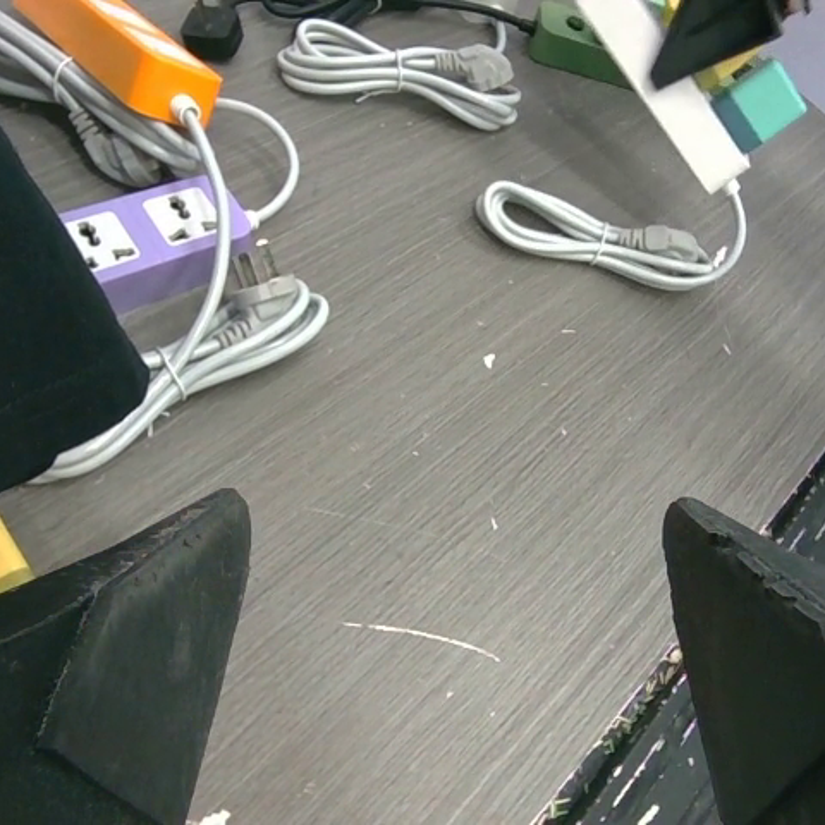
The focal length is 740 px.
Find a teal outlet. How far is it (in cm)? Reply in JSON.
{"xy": [758, 107], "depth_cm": 46.9}
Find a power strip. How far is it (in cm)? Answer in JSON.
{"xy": [141, 232], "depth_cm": 38.8}
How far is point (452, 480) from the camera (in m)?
0.411
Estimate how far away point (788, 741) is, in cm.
9.1
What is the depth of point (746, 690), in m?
0.104
